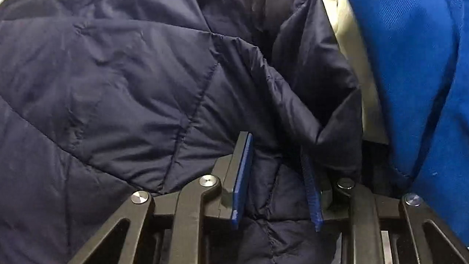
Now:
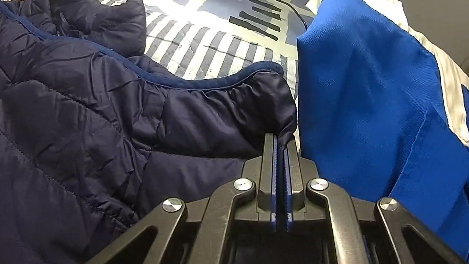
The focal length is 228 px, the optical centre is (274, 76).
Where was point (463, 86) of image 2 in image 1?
out of view
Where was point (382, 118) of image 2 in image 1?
out of view
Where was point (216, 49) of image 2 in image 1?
out of view
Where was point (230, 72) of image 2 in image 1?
out of view
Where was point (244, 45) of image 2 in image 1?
out of view
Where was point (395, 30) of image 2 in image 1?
out of view
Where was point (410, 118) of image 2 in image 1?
out of view
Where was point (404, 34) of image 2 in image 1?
out of view
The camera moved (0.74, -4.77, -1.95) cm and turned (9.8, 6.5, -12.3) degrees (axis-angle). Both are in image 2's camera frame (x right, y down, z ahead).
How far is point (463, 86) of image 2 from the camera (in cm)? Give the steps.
Same point in image 1: out of view, so can't triangulate
Depth ≈ 20.0 cm
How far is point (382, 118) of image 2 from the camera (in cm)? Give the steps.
Same point in image 1: out of view, so can't triangulate
Depth ≈ 13.0 cm
